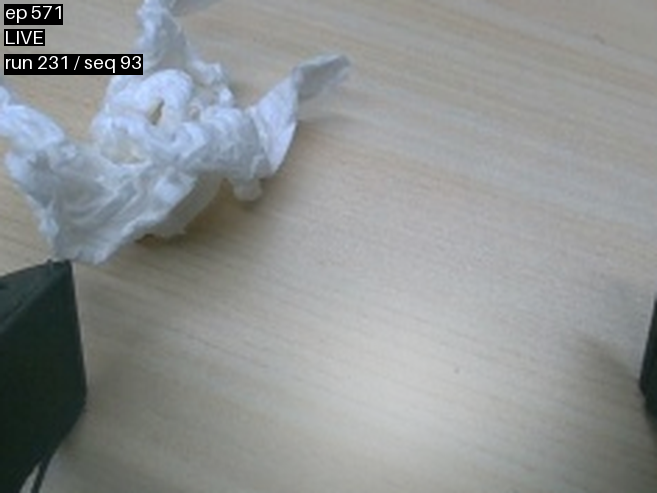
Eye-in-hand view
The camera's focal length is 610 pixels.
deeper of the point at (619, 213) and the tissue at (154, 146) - The point at (619, 213)
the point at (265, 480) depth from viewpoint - 93 millimetres
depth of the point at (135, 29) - 135 millimetres
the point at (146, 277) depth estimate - 108 millimetres
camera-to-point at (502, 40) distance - 137 millimetres
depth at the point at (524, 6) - 142 millimetres
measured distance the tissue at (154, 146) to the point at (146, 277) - 32 millimetres
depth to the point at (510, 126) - 126 millimetres
